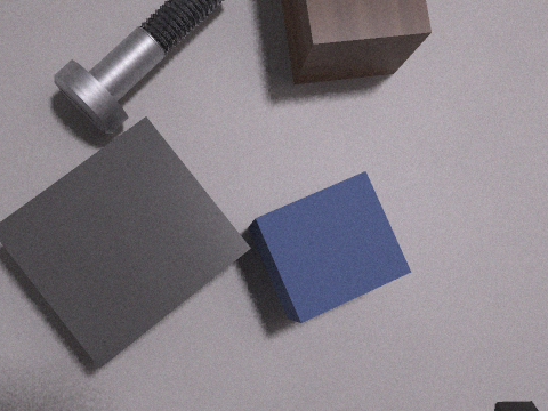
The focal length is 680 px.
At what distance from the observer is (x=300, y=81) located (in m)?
0.215

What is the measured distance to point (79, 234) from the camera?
18.2cm

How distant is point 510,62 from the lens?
0.746 feet

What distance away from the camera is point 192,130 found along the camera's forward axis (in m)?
0.212

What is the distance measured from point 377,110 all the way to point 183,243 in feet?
0.263

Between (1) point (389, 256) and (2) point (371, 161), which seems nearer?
(1) point (389, 256)

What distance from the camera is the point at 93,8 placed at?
0.214 meters

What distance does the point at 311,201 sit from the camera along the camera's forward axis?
0.186 meters

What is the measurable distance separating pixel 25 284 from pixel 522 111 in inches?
6.62

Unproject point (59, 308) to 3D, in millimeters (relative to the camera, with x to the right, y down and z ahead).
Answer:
(-56, 27, 179)

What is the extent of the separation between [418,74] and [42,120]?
0.396ft

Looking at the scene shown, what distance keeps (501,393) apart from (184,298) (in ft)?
0.350

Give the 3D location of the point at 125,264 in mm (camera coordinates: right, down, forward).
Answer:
(-40, 16, 182)

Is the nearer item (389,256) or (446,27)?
(389,256)

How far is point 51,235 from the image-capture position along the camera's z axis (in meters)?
0.181

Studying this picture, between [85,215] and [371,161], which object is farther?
[371,161]

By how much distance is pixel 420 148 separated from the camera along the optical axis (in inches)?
8.66
